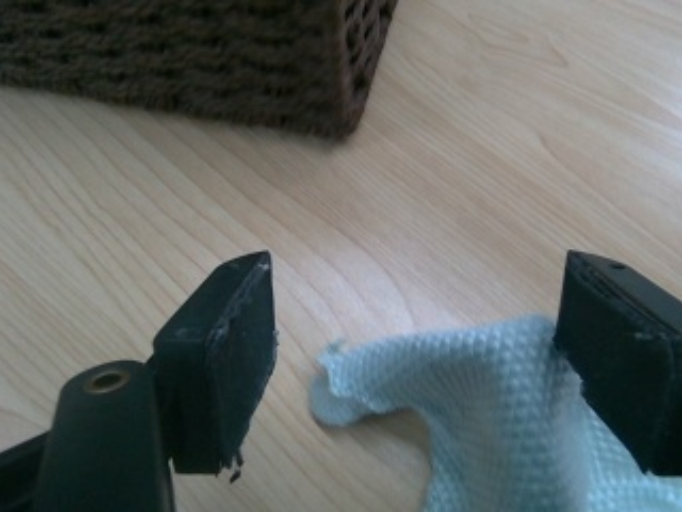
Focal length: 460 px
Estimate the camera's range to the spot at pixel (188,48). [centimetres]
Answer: 19.2
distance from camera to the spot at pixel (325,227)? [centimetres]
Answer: 19.2
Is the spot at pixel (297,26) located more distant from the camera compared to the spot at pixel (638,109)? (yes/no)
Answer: no
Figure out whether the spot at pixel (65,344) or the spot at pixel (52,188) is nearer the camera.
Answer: spot at pixel (65,344)
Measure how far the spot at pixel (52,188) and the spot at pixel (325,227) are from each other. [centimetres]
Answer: 12.2
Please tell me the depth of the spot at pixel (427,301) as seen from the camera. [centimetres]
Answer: 17.3
